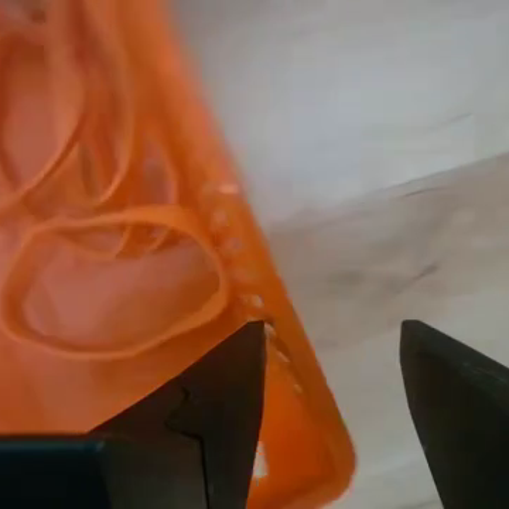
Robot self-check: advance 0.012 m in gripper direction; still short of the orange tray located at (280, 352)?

Yes

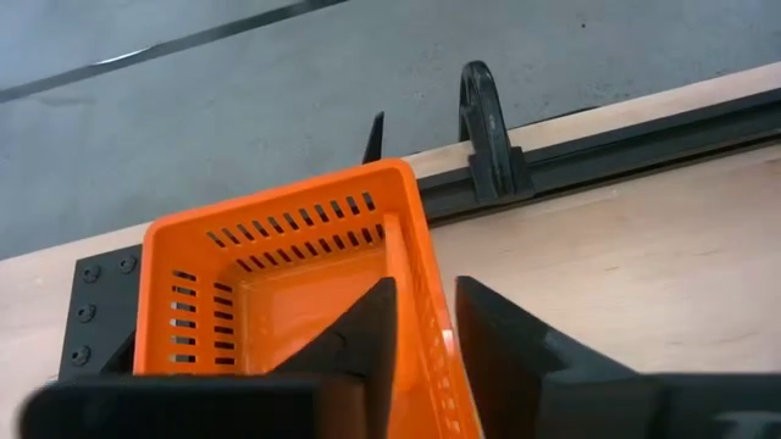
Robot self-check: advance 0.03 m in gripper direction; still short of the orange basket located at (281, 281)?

Yes

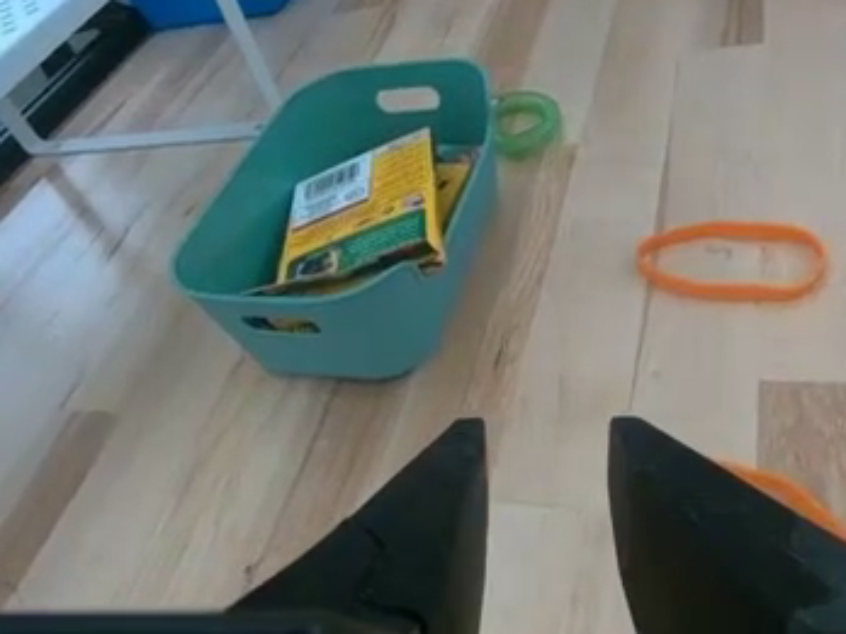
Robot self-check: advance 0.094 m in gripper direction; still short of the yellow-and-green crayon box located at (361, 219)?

Yes

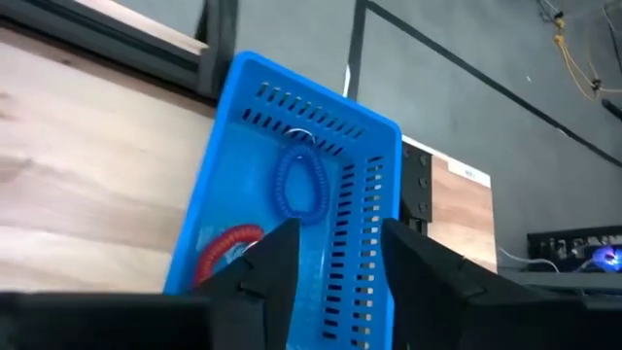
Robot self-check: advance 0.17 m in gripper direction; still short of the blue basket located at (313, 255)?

No

